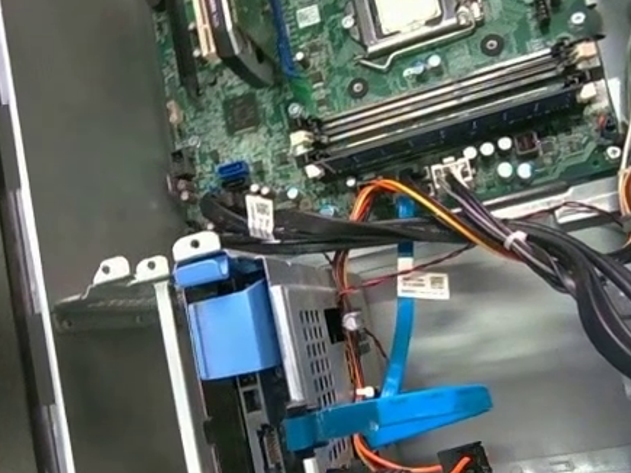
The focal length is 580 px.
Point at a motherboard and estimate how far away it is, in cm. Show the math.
Position in the image: (340, 52)
Endpoints: (164, 76), (598, 27)
Span in pixels = sqrt((598 - 164)^2 + (76 - 27)^2) = 437 px
Actual span ≈ 25.5 cm
Distance = focal length * actual span / span in pixels = 580 * 25.5 / 437 = 33.8 cm
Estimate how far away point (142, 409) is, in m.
0.274
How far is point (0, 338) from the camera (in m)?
0.195
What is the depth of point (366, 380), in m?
0.273
